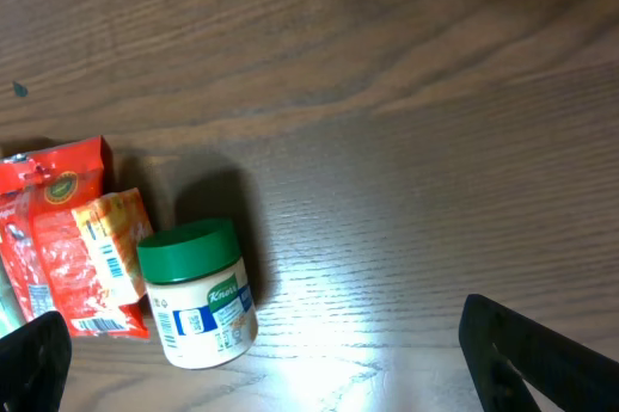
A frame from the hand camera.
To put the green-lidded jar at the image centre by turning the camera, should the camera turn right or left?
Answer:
Left
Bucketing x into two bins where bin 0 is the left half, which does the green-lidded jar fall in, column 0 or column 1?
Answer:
Column 0
